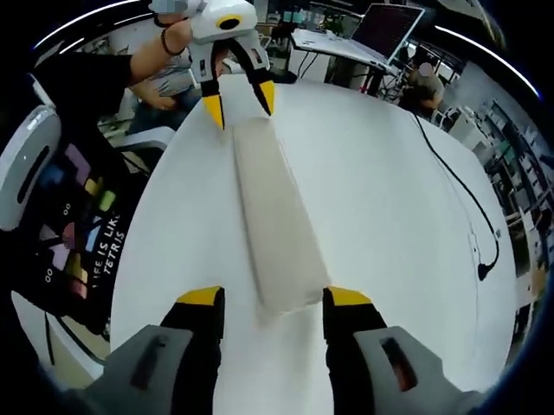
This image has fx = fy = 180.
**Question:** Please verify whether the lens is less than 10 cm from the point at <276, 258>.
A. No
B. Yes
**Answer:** A. No

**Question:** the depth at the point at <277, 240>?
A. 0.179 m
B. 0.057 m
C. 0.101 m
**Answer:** A. 0.179 m

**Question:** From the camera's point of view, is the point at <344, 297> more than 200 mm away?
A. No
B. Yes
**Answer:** A. No

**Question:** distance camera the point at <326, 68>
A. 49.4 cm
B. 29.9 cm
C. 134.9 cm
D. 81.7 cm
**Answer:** C. 134.9 cm

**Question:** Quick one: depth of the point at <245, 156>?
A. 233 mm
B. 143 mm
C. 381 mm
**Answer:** A. 233 mm

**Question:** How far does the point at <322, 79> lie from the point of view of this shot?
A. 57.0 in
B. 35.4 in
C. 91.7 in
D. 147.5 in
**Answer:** A. 57.0 in

